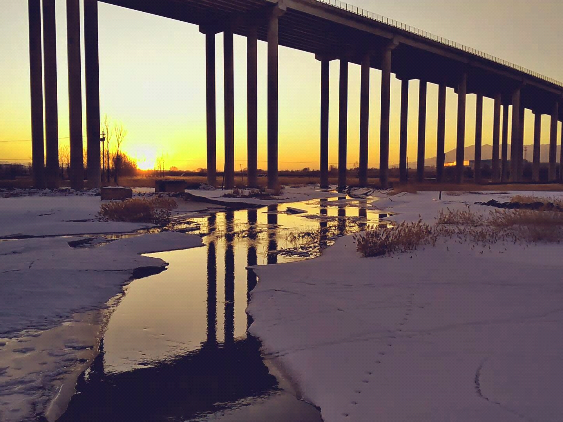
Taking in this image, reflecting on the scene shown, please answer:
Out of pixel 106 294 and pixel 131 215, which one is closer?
pixel 106 294

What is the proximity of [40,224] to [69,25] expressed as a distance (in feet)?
72.5

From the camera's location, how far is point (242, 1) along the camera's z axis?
39048 millimetres

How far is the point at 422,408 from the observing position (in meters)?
3.50

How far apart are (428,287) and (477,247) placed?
4.14 meters

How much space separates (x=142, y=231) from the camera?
52.4ft

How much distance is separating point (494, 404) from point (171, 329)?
4.01 m

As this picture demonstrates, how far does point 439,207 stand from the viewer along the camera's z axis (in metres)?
23.2

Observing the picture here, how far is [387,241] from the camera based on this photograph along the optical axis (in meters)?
10.5

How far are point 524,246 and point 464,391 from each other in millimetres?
7898

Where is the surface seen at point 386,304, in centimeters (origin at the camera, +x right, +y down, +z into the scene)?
(155, 138, 640)

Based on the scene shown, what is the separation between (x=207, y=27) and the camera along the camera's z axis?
4567 centimetres

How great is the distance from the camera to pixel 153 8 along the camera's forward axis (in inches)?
1583

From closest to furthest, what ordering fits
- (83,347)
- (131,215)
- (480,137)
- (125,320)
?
(83,347)
(125,320)
(131,215)
(480,137)

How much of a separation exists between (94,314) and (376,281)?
4.70 m

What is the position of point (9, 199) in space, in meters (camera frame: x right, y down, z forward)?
(-15.74, -0.69, 25.70)

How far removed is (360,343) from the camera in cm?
496

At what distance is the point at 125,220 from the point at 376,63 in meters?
47.6

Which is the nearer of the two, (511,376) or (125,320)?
(511,376)

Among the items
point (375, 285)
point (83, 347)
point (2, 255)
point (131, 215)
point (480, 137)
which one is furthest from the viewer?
point (480, 137)

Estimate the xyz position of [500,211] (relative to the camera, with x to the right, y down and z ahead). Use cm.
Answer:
(866, 1, 1699)

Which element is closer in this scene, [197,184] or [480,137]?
[197,184]

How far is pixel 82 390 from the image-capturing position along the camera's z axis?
13.8ft
